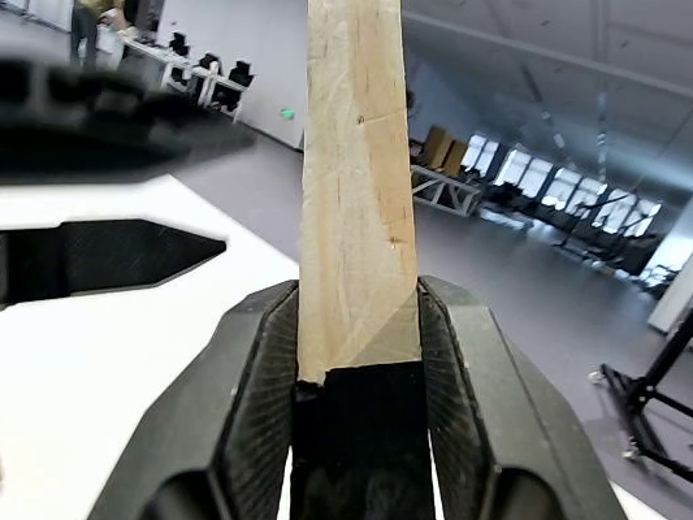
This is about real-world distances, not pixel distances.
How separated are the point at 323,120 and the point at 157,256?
84mm

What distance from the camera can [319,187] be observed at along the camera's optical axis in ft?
0.313

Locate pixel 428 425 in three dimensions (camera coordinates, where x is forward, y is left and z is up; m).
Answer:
(0.080, -0.017, -0.034)

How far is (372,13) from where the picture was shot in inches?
4.15

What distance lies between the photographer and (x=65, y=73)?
13.0 cm

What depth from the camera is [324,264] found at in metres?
0.090

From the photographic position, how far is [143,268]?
0.144 m

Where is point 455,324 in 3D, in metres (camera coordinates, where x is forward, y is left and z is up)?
(0.067, -0.019, -0.011)

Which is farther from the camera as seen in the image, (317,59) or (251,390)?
(317,59)

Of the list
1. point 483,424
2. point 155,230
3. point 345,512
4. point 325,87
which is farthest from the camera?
point 155,230

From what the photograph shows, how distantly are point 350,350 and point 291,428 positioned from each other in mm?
19

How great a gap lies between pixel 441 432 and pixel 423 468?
0.61 inches

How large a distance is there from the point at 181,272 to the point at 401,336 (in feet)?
0.319

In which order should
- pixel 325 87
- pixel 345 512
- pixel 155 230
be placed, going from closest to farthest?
1. pixel 345 512
2. pixel 325 87
3. pixel 155 230

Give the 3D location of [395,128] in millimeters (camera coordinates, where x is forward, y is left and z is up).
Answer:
(98, -12, 33)

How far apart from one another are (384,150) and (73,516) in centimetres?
22.5

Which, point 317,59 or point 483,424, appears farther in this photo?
point 317,59

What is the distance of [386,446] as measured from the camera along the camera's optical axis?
0.080 metres

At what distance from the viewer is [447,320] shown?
6.8 cm

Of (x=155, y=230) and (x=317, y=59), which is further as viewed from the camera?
(x=155, y=230)

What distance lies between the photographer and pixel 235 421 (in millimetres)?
55

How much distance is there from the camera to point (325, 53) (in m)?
0.104

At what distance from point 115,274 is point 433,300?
120mm
